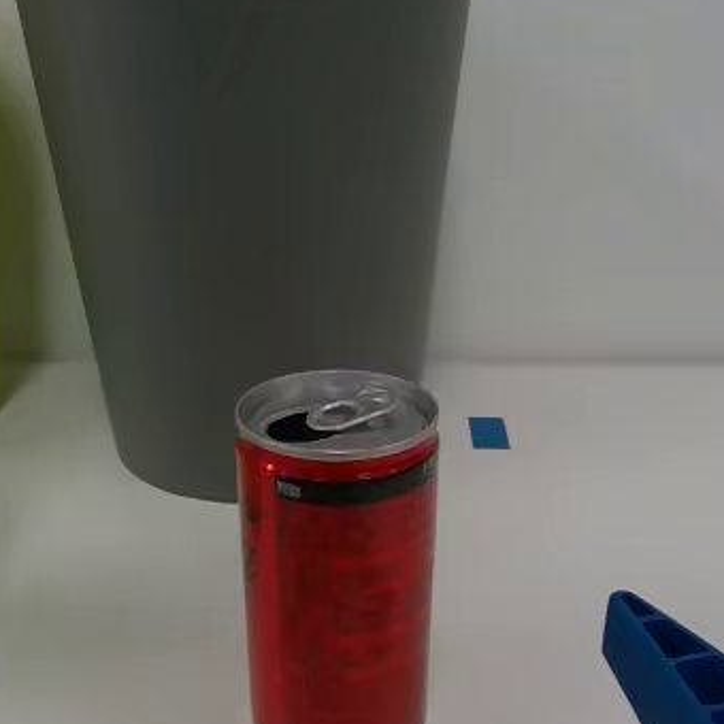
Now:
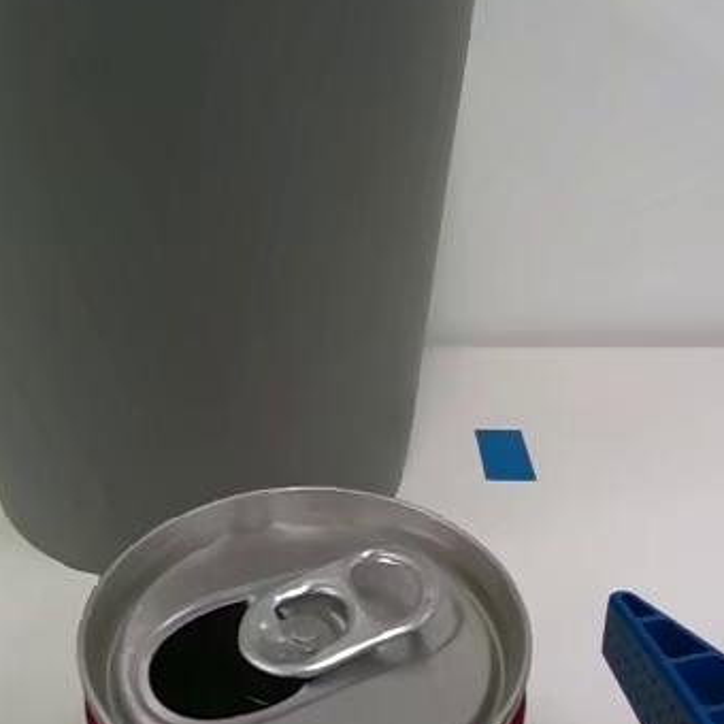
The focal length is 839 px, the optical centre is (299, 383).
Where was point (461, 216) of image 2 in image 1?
[460, 260]
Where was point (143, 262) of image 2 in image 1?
[237, 276]
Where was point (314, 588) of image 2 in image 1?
[340, 404]
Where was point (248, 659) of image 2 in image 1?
[310, 426]
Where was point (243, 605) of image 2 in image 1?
[307, 412]
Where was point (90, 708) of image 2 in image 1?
[242, 435]
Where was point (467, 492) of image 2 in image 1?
[458, 456]
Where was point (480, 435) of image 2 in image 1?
[471, 420]
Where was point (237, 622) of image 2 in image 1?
[305, 416]
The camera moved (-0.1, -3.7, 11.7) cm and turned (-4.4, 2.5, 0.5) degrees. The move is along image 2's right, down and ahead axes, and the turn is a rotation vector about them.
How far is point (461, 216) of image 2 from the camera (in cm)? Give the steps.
Same point in image 1: (460, 260)
Lens distortion: small
Without the rotation = (460, 260) rotated by (4.4, -2.5, -0.5) degrees = (423, 193)
Parallax in x = 423 - 461 = -38 px
Pixels from centre = 423 - 299 = 124 px
Depth = (focal length × move right - pixels from centre × move ahead) / parallax = (839 × (-0.1) - 124 × 11.7) / (-38) = (-83.9 - 1450.8) / (-38) = -1534.7 / (-38) = 40.4 cm
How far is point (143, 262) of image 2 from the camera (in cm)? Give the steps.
Same point in image 1: (237, 276)
Lens distortion: small
Without the rotation = (237, 276) rotated by (4.4, -2.5, -0.5) degrees = (198, 210)
Parallax in x = 198 - 143 = 55 px
Pixels from centre = 198 - 299 = -101 px
Depth = (focal length × move right - pixels from centre × move ahead) / parallax = (839 × (-0.1) - (-101) × 11.7) / 55 = (-83.9 - (-1181.7)) / 55 = 1097.8 / 55 = 20.0 cm
